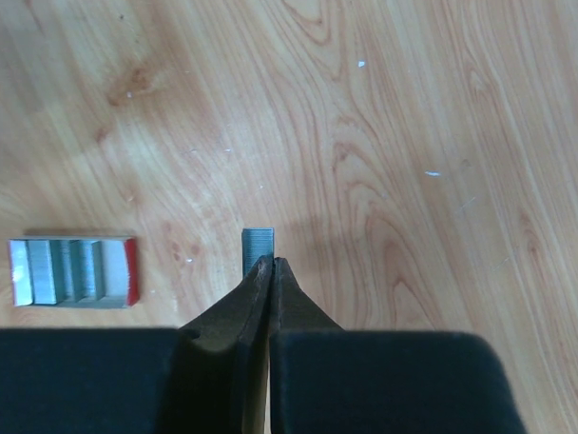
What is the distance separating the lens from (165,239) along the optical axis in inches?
7.93

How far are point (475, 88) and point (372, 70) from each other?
0.050 metres

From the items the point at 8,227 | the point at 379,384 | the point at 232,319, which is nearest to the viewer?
the point at 379,384

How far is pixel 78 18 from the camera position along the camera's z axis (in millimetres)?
189

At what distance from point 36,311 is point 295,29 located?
0.701 ft

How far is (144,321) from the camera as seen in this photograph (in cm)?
20.9

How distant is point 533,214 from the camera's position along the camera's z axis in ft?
0.598

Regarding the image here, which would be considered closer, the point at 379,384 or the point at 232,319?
the point at 379,384

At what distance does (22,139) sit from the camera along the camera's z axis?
0.658 ft

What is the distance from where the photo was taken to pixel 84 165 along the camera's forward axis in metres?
0.200

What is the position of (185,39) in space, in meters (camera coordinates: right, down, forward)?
(-0.052, -0.090, 0.186)

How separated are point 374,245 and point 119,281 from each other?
0.141m

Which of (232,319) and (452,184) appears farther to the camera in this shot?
(452,184)

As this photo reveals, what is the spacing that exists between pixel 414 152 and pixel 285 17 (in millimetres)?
92

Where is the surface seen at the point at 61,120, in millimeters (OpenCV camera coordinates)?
(-123, -52, 197)

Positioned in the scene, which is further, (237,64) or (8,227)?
(8,227)

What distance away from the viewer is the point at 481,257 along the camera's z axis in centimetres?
18.8

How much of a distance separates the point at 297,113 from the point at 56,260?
0.503 ft

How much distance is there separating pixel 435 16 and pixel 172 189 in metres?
0.156

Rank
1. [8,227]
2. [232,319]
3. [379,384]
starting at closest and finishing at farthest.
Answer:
[379,384], [232,319], [8,227]

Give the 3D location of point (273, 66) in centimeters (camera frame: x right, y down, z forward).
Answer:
(-0.8, -7.5, 18.4)

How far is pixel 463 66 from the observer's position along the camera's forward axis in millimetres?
176

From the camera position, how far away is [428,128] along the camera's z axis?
0.595 feet
